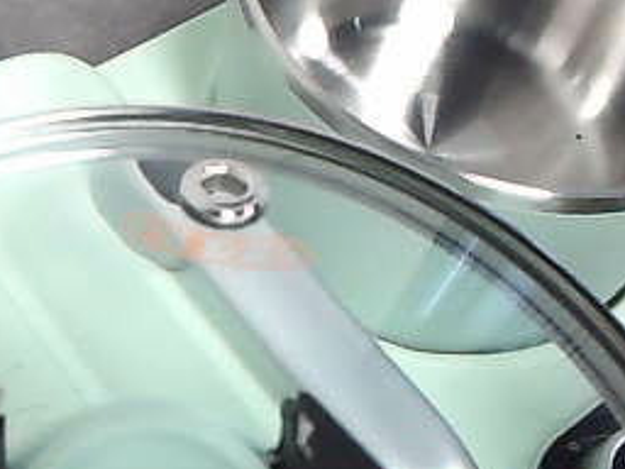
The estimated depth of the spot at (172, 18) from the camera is 18.8 in.
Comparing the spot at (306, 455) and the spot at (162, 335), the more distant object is the spot at (162, 335).
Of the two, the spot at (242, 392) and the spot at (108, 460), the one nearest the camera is the spot at (108, 460).
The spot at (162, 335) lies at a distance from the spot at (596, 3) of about 7.6 in.
